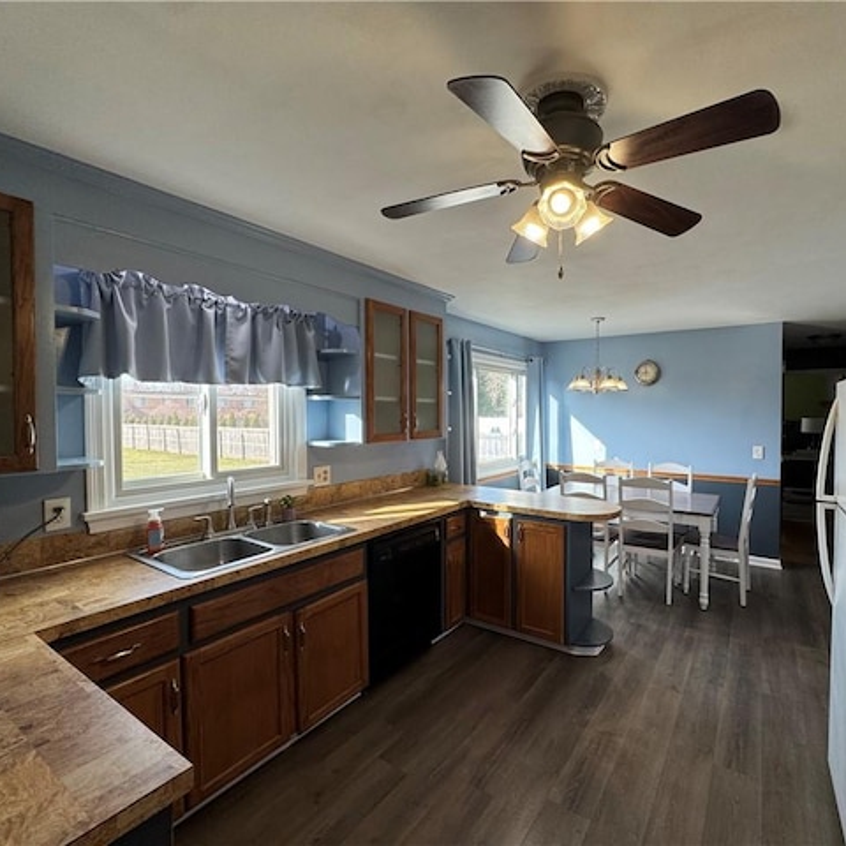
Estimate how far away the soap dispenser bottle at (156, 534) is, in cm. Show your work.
Endpoints: (154, 508), (156, 553)
Real size ≈ 18.8 cm
Size in the image = √((156 − 154)² + (553 − 508)²) = 45 px
Focal length ≈ 460 px
Depth = focal length × real size / size in the image = 460 × 18.8 / 45 = 192.2 cm
